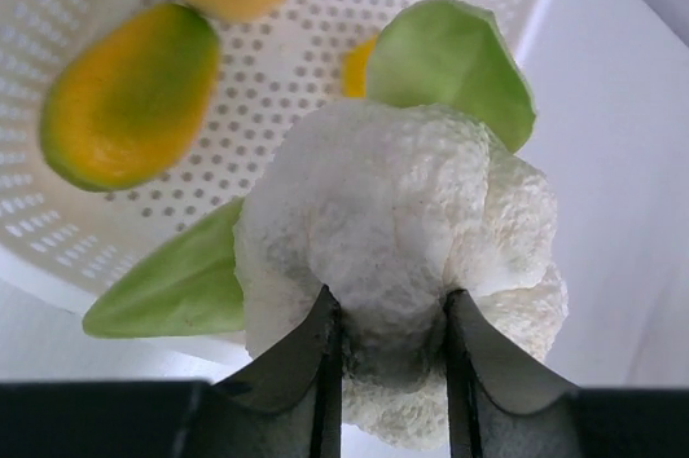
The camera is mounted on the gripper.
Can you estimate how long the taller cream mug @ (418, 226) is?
No taller cream mug in view, so I can't say.
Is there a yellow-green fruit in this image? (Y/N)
Y
